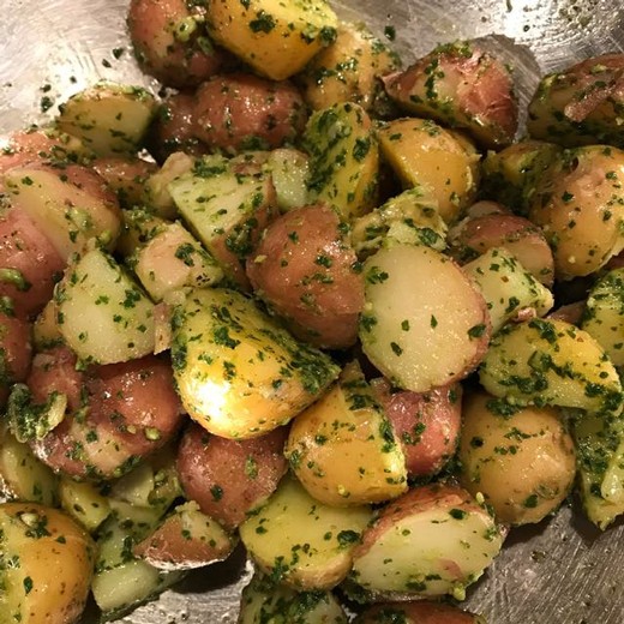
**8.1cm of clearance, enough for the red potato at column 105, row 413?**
Yep.

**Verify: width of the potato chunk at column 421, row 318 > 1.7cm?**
Yep.

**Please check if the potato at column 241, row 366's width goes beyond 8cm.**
Nope.

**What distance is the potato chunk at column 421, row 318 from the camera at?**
Approx. 35.7cm.

